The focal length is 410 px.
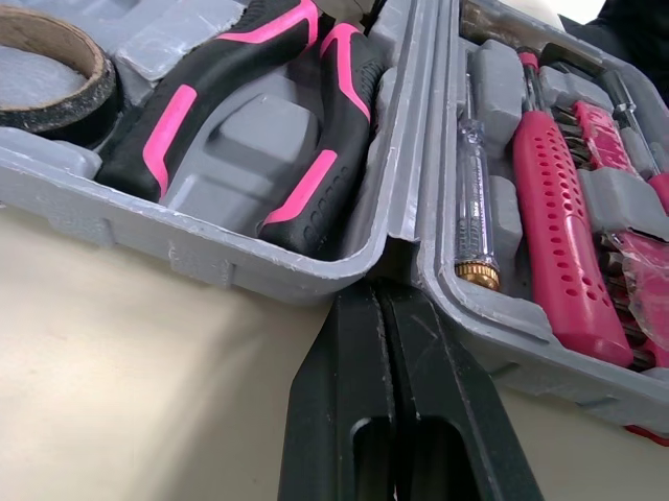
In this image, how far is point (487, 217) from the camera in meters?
0.107

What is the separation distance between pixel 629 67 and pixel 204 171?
0.222 metres

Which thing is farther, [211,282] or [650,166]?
[650,166]

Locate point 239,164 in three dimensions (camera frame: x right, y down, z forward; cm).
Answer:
(-2.4, -2.2, 10.3)

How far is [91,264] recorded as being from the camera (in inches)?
3.39

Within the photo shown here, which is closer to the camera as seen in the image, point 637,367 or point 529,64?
point 637,367

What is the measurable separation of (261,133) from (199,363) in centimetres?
5.9

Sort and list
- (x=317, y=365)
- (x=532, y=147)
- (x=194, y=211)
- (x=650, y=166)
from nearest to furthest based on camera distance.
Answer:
1. (x=317, y=365)
2. (x=194, y=211)
3. (x=532, y=147)
4. (x=650, y=166)

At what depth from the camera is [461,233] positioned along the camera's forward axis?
0.328 ft

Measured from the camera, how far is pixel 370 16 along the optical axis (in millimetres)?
148

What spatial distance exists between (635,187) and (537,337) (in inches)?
3.59

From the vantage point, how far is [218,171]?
101mm

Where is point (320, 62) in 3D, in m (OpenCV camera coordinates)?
(-0.005, -0.062, 0.132)

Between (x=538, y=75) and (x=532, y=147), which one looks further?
(x=538, y=75)

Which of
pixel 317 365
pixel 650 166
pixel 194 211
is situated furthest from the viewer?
pixel 650 166

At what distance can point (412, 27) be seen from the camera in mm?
147

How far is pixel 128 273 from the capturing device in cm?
8.7

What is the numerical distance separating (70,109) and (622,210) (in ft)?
0.497

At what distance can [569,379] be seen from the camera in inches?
3.37

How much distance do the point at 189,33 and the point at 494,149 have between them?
10.1cm

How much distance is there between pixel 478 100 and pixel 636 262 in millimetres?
72

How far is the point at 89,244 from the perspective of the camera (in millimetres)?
88

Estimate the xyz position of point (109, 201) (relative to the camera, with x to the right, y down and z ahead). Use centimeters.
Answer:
(-3.9, -0.9, 7.1)
